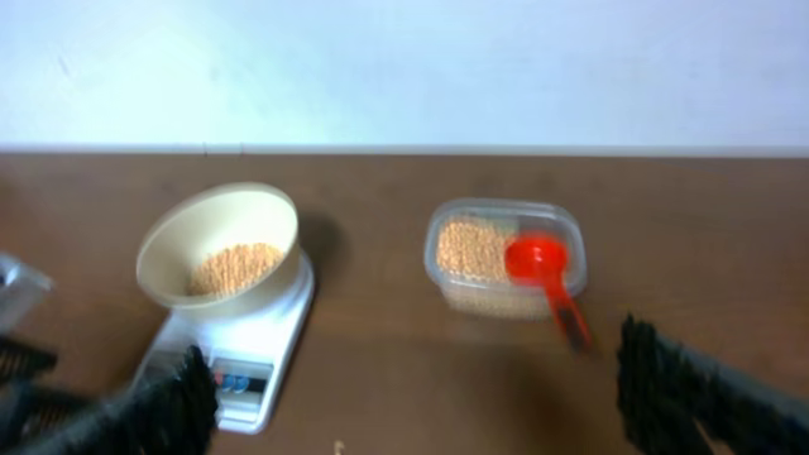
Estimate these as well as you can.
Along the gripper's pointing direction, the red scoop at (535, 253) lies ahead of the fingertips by 0.307m.
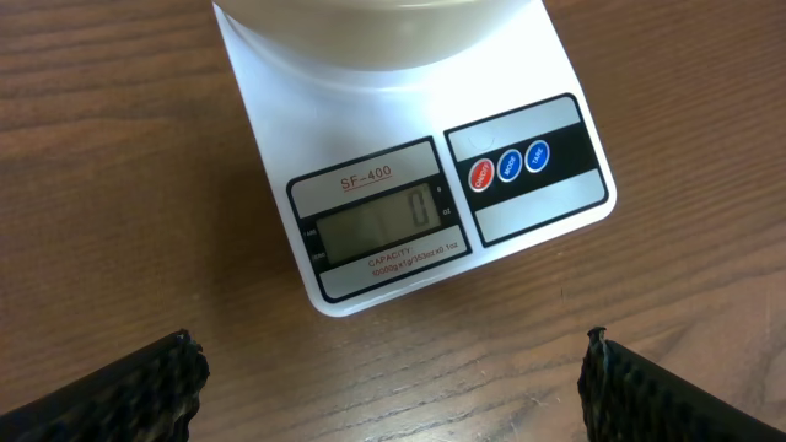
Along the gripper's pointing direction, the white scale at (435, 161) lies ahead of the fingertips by 0.098m.
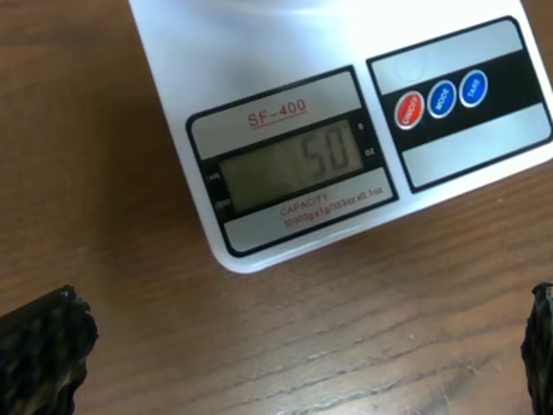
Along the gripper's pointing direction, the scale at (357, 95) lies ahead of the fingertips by 0.098m.
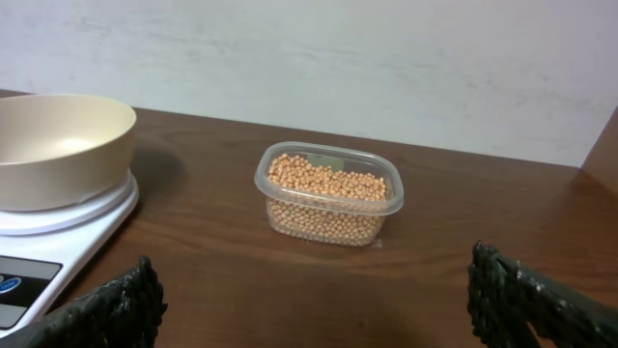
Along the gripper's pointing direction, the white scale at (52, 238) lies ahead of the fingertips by 0.158m.
